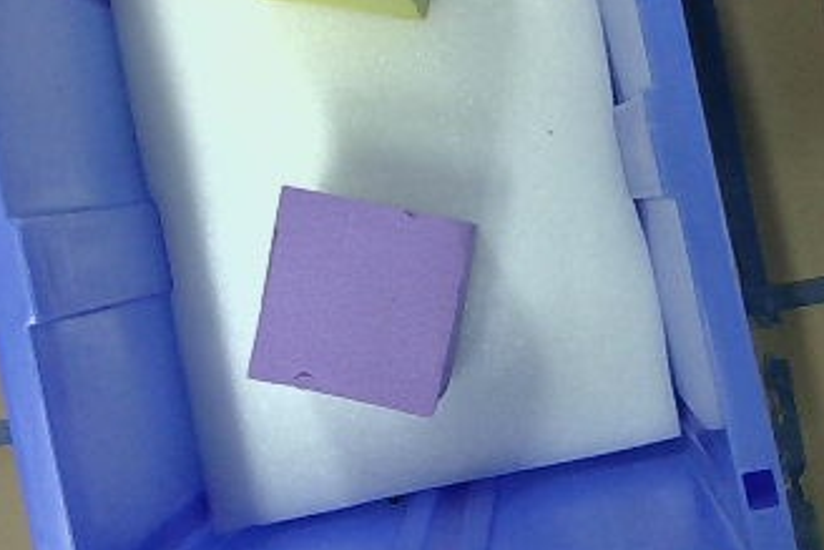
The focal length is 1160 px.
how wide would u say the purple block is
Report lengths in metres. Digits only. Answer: 0.060
